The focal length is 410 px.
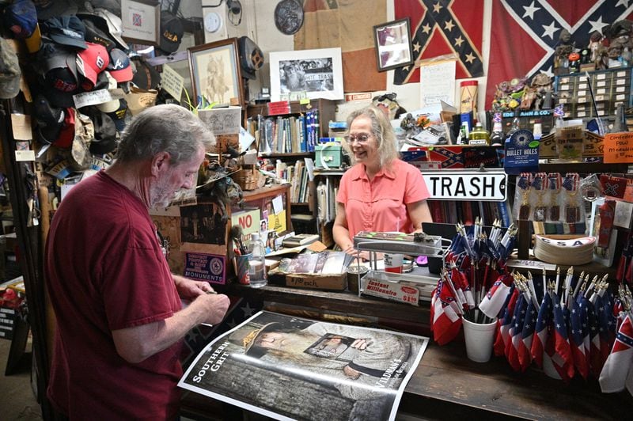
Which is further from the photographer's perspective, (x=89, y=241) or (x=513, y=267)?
(x=513, y=267)

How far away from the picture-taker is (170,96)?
133 inches

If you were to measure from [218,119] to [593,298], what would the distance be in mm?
1436

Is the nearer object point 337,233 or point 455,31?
point 337,233

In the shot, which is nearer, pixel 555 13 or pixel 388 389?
pixel 388 389

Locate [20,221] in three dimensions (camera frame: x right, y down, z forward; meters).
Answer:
(-1.66, 0.06, 2.33)

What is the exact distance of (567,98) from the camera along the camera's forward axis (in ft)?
10.5

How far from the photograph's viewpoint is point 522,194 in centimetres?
136

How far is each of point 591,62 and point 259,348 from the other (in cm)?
337

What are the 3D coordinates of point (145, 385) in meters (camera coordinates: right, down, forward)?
(-0.49, 0.50, 1.19)

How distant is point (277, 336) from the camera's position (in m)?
1.37

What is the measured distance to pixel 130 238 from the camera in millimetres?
1055

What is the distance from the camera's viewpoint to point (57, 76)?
2244mm

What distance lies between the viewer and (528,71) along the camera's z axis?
3.66 meters

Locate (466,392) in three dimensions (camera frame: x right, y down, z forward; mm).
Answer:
(382, 463, 1058)

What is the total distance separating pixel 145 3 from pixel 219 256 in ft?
9.84

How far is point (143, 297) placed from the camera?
104cm

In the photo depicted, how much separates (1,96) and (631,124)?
396cm

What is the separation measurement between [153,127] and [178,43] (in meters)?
3.50

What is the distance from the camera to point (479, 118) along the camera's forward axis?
3834 mm

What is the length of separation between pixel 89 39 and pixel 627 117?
3.62 metres

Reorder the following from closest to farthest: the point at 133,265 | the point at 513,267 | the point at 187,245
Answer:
the point at 133,265
the point at 513,267
the point at 187,245

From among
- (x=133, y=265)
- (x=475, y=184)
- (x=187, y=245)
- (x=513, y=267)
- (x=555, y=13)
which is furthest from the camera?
(x=555, y=13)
